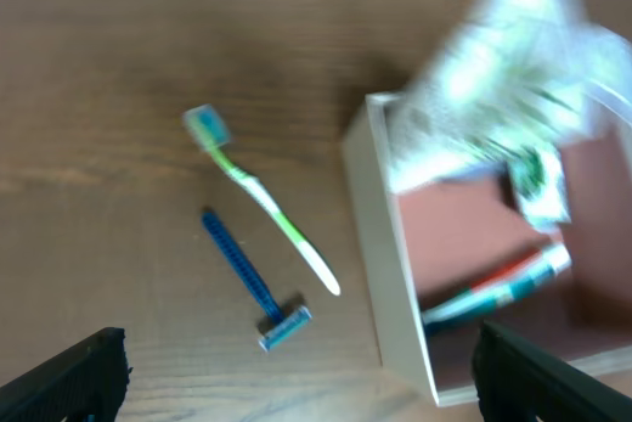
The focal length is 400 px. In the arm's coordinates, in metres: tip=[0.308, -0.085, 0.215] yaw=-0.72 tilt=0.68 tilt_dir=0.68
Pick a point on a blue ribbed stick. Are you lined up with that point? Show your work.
Blue ribbed stick: pixel (242, 265)
Going straight down, the gripper lands at: (253, 308)
Error right in the picture ~ -0.009 m
Error up in the picture ~ 0.033 m
Picture right, in the arm's axes = (cos(yaw), sin(yaw)) = (cos(-0.72), sin(-0.72)) = (0.752, -0.659)
Picture up, in the arm's axes = (-sin(yaw), cos(yaw)) = (0.659, 0.752)
Move = error right * picture right + error up * picture up = -0.009 * (0.752, -0.659) + 0.033 * (0.659, 0.752) = (0.015, 0.031) m
Goal = tip + move = (0.308, -0.085) + (0.015, 0.031) = (0.323, -0.054) m
Distance to move = sqrt(0.015**2 + 0.031**2) = 0.034 m
Lined up (within 0.02 m)? 0.034 >= 0.02, so no
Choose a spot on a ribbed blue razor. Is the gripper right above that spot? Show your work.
Ribbed blue razor: pixel (287, 325)
Going straight down, the gripper lands at: (253, 308)
Error right in the picture ~ 0.027 m
Error up in the picture ~ -0.012 m
Picture right, in the arm's axes = (cos(yaw), sin(yaw)) = (cos(-0.72), sin(-0.72)) = (0.752, -0.659)
Picture up, in the arm's axes = (-sin(yaw), cos(yaw)) = (0.659, 0.752)
Move = error right * picture right + error up * picture up = 0.027 * (0.752, -0.659) + (-0.012) * (0.659, 0.752) = (0.012, -0.027) m
Goal = tip + move = (0.308, -0.085) + (0.012, -0.027) = (0.320, -0.112) m
Distance to move = sqrt(0.012**2 + (-0.027)**2) = 0.030 m
Lined up (within 0.02 m)? 0.030 >= 0.02, so no
